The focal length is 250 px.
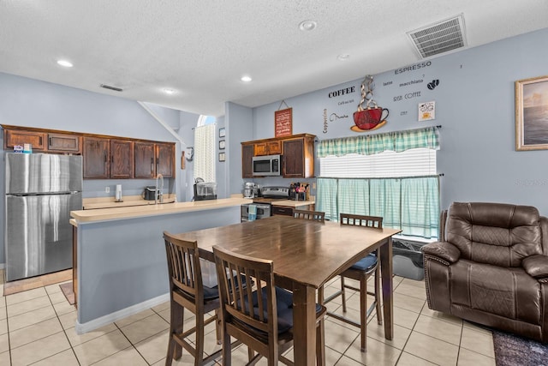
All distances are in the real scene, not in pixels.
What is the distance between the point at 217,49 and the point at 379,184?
306 cm

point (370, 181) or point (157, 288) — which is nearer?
point (157, 288)

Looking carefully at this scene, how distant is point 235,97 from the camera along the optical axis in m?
5.12

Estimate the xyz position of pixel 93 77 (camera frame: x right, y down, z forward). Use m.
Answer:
(-2.88, -1.68, 4.02)

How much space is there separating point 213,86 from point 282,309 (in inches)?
159

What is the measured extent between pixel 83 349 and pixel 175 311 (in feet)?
3.26

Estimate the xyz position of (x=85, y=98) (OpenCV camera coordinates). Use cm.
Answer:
(-351, -157, 468)

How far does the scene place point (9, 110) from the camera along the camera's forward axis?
3.95 metres

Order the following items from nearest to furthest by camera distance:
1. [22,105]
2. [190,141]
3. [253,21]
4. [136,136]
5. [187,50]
[253,21], [187,50], [22,105], [136,136], [190,141]

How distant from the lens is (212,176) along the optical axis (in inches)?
281

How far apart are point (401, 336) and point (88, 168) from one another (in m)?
5.23

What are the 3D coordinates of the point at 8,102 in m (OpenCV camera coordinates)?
(-4.14, -1.26, 3.93)

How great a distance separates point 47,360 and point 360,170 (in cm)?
427

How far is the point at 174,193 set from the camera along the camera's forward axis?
573 centimetres

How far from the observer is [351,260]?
1533 millimetres

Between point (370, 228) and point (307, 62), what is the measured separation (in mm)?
2494

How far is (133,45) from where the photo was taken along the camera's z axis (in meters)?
3.09

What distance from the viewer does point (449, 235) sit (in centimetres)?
284

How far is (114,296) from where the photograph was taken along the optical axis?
2445 mm

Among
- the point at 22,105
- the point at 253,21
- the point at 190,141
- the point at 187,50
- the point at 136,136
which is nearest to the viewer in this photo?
the point at 253,21

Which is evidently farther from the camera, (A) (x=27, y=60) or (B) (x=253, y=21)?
(A) (x=27, y=60)

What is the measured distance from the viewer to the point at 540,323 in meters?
2.01

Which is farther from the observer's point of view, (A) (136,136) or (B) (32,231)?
(A) (136,136)
